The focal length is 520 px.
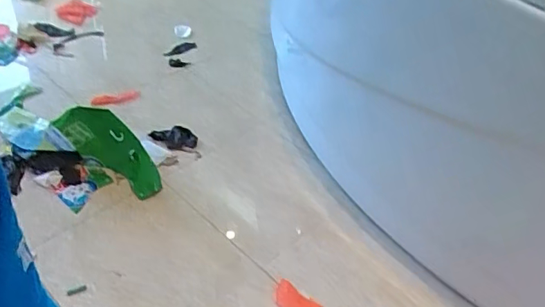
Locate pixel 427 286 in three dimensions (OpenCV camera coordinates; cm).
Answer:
(28.4, 24.4, 96.2)

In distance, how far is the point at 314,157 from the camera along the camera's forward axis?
1.082 metres

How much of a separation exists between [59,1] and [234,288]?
0.648 m

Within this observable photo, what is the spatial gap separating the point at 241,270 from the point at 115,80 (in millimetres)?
450

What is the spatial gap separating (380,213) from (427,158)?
0.163 metres

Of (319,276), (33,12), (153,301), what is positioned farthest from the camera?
(33,12)

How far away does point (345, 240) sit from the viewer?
3.242 ft

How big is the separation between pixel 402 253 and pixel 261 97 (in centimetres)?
46.8

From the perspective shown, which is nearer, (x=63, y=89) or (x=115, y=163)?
(x=115, y=163)

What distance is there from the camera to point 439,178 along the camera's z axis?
1018mm

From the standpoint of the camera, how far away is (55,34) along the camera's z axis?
1036 mm

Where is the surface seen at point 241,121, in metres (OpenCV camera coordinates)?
(-0.065, -0.068, 1.107)

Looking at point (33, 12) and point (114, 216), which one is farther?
point (33, 12)

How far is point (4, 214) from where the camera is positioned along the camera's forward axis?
0.215m

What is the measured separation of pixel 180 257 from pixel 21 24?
0.580m

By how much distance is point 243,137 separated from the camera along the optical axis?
109.4cm

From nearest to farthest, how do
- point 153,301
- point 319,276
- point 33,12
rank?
point 153,301 → point 319,276 → point 33,12

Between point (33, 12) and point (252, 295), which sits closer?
point (252, 295)

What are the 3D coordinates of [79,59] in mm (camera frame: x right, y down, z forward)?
(-383, -187, 1039)

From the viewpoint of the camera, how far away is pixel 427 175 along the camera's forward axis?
40.25 inches

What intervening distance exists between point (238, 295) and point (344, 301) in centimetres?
18.2

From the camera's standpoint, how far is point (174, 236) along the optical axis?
0.929 m

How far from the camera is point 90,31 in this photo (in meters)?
1.002
